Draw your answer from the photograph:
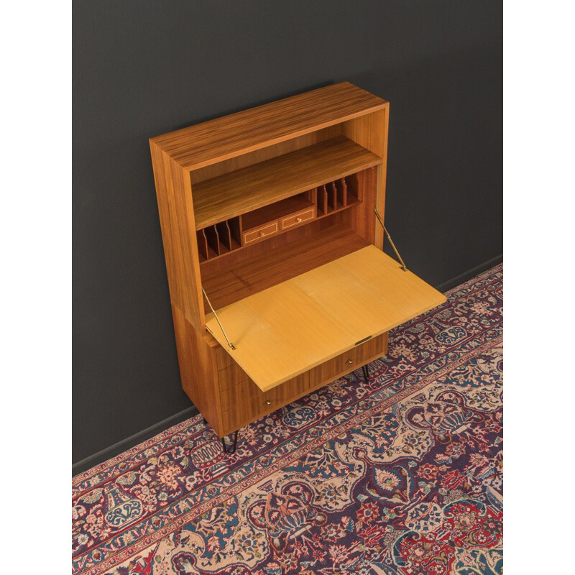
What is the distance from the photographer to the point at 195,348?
333 cm

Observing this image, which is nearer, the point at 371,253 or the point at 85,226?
the point at 85,226

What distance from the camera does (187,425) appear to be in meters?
3.80

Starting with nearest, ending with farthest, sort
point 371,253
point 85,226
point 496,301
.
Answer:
point 85,226 → point 371,253 → point 496,301

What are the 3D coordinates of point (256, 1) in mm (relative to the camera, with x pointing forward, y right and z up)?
(2838, -131, 1199)

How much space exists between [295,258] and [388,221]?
0.77m

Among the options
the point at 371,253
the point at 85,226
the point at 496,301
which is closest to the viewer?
the point at 85,226

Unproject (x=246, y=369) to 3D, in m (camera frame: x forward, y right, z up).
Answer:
(2.84, -0.17, -0.35)

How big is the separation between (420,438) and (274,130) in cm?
187

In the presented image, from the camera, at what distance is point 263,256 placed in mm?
3506

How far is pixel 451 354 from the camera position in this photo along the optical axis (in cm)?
420

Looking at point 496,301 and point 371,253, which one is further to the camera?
point 496,301

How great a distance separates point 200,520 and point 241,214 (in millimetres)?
1515

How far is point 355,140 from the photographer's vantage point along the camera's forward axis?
3.39 m

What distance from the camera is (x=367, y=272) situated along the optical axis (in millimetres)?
3355

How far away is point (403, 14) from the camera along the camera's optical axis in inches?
131

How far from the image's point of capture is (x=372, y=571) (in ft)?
10.2

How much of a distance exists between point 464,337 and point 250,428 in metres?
1.52

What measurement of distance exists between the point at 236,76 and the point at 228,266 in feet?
3.09

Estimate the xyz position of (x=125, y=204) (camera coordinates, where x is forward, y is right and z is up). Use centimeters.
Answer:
(296, -71, 36)

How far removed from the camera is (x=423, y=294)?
321cm

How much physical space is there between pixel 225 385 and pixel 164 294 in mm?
540

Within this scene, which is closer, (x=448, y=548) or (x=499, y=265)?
(x=448, y=548)
